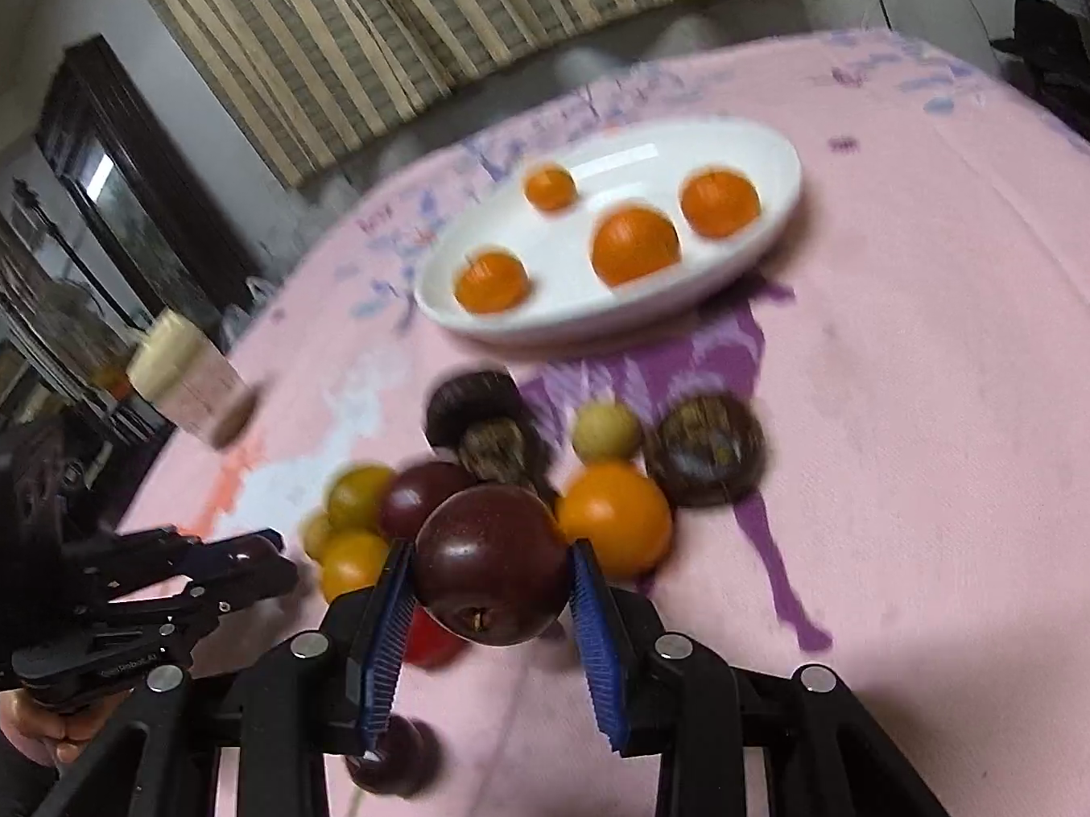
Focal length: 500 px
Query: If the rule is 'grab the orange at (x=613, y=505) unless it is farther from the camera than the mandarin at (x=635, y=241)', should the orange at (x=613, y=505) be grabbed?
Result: Yes.
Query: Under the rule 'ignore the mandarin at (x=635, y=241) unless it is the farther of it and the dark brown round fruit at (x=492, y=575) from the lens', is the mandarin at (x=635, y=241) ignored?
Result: No.
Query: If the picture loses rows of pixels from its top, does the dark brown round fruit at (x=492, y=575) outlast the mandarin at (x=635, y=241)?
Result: Yes.
